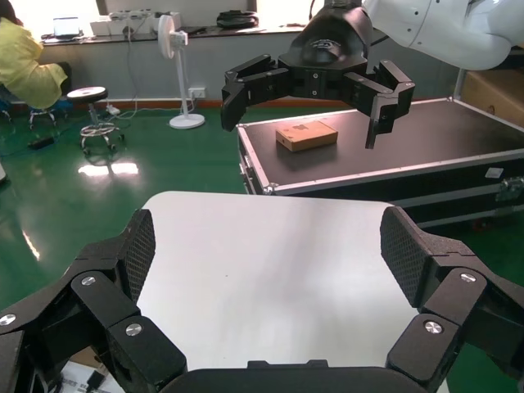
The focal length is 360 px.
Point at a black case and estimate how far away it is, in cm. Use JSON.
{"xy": [461, 167], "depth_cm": 147.9}
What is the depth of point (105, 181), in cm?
253.1
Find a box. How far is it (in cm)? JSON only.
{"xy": [309, 135], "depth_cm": 164.5}
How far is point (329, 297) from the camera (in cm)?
56.1
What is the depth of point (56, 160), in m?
2.827
